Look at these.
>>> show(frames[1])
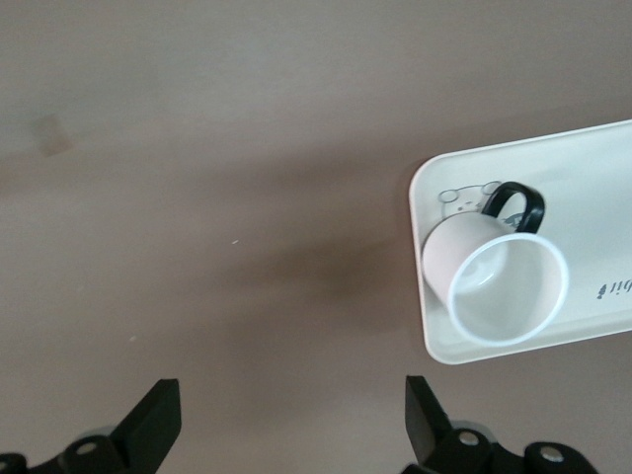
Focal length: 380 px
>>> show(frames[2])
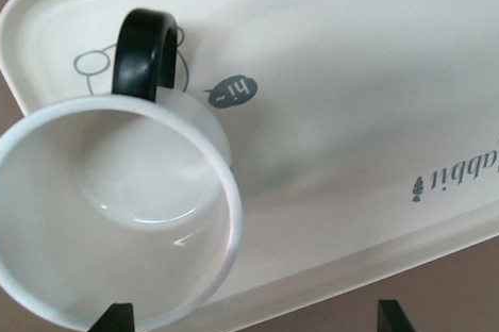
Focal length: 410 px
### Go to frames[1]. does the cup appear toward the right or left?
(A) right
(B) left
A

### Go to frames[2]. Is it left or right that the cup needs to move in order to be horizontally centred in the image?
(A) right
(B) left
A

